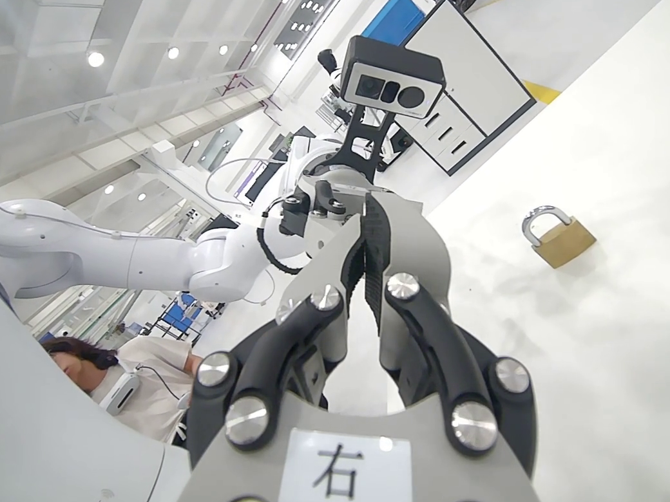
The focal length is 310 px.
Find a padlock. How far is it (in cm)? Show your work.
Position in the image: (567, 241)
Opposite edges: (536, 253), (572, 217)
Apparent size = √((572 − 536)² + (253 − 217)²) = 51 px
Physical size ≈ 4.3 cm
Depth = focal length × physical size / apparent size = 310 × 4.3 / 51 = 26.1 cm
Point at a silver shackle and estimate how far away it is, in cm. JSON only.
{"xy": [535, 213], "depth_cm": 26.9}
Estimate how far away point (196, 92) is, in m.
5.36
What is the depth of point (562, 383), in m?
0.21
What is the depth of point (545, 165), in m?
0.38
